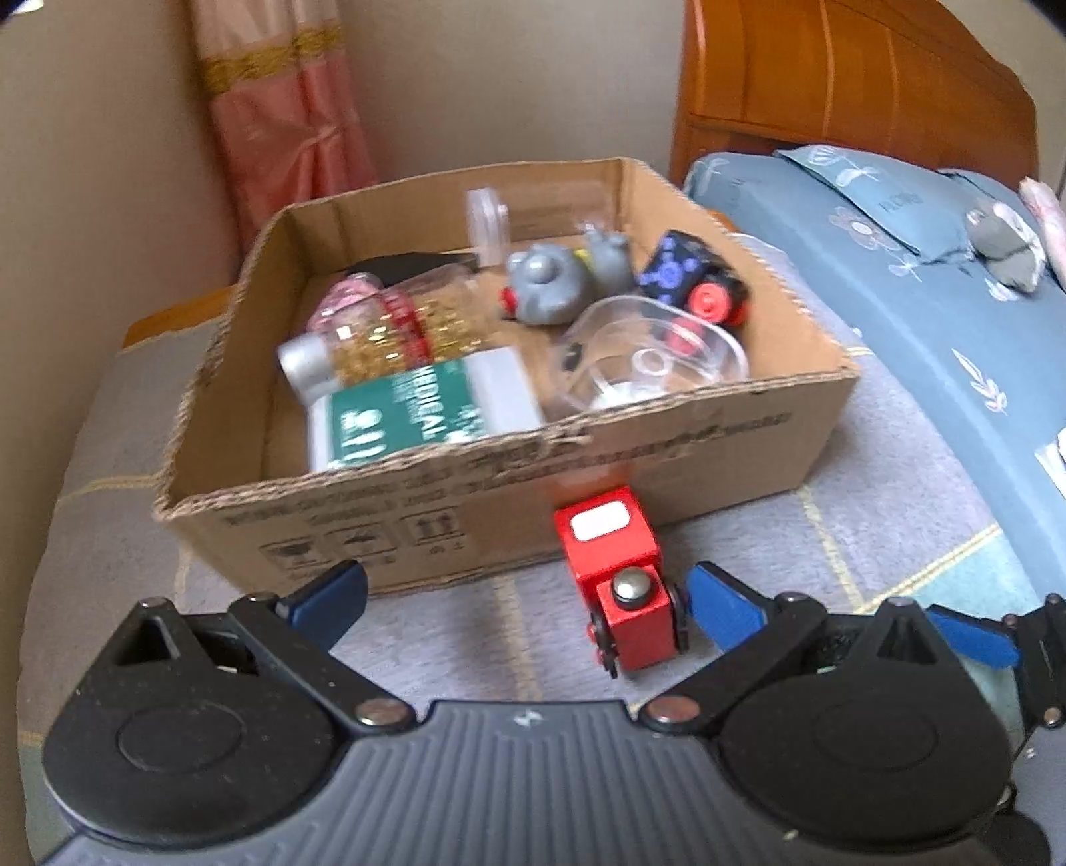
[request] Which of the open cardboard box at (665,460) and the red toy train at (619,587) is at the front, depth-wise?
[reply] the red toy train
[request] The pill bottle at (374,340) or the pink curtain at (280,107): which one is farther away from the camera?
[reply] the pink curtain
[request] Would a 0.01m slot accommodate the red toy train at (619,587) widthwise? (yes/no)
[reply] no
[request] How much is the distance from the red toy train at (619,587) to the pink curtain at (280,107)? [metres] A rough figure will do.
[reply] 0.78m
